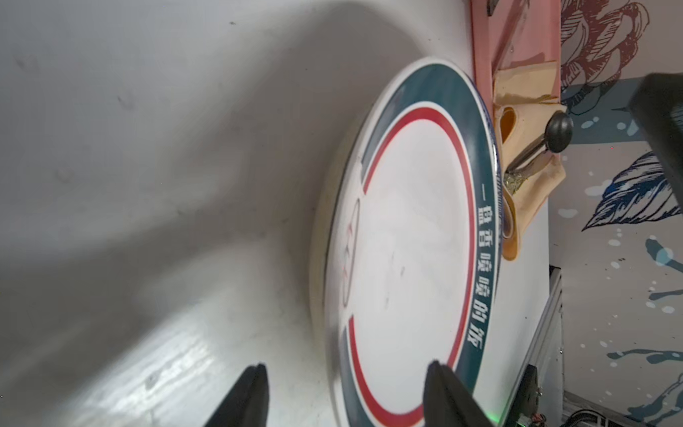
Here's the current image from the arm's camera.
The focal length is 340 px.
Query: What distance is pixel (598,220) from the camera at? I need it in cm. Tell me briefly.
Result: Pixel (598,220) has a depth from the camera of 55.5 cm.
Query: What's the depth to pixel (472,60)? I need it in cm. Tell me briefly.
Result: The distance between the lens and pixel (472,60) is 26.7 cm.
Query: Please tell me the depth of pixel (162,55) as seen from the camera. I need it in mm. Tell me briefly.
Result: Along the camera's viewing axis, pixel (162,55) is 98 mm out.
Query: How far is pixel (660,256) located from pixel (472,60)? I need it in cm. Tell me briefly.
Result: The direct distance between pixel (660,256) and pixel (472,60) works out to 49.2 cm.
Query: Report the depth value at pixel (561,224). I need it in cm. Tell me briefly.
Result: From the lens, pixel (561,224) is about 59.7 cm away.
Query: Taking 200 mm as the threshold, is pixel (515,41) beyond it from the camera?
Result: yes
